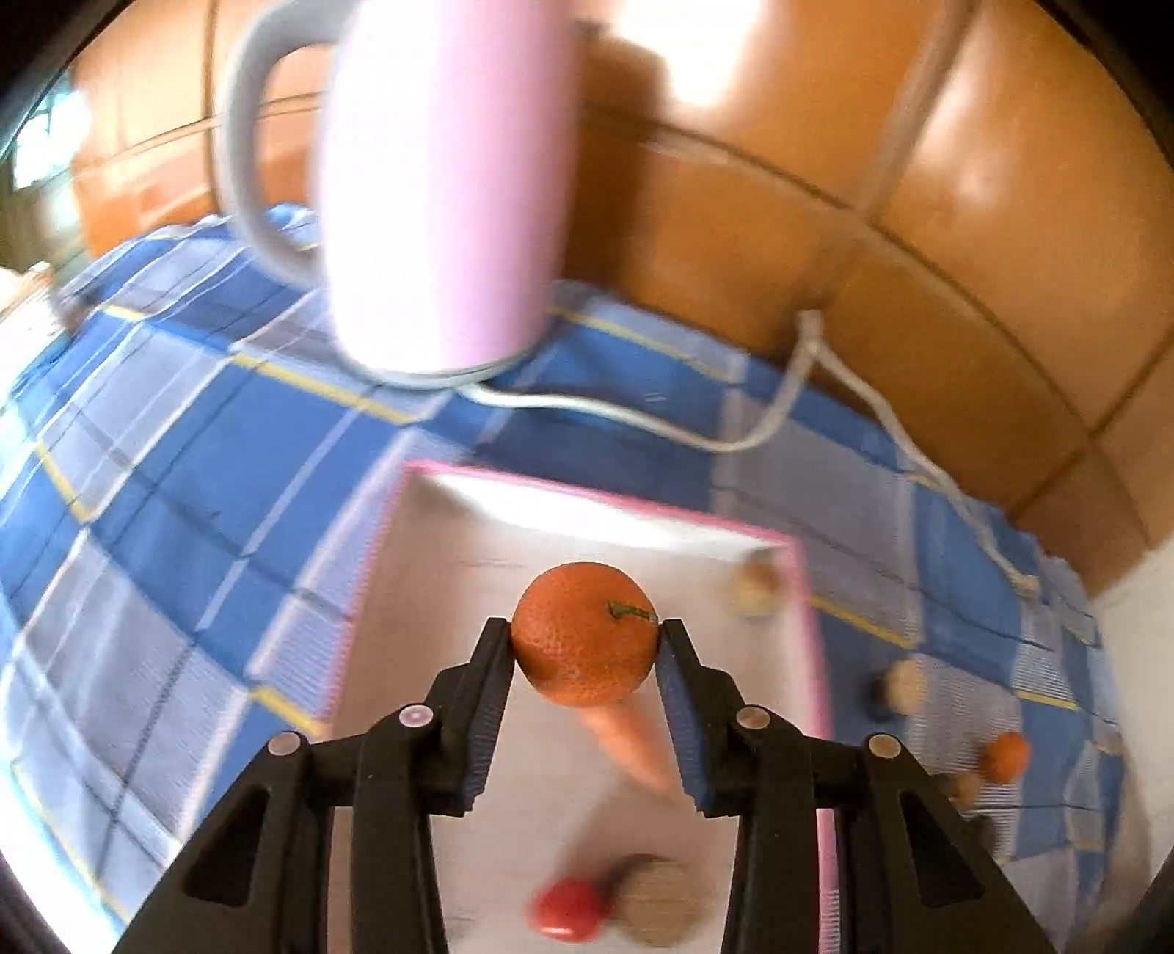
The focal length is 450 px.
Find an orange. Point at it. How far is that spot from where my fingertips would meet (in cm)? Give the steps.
Where the fingertips would meet: at (582, 627), depth ≈ 13.1 cm
Orange: at (585, 624), depth ≈ 10.2 cm
Ahead = object depth − fingertip depth = 10.2 − 13.1 = -2.9 cm
Right of the fingertips ≈ 0.1 cm
Down from the fingertips ≈ -0.8 cm
Distance = √(ahead² + right² + down²) = √((-2.9)² + 0.1² + (-0.8)²) = 3.0 cm
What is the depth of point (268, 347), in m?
0.243
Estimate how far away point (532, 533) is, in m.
0.204
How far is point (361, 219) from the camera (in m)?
0.162
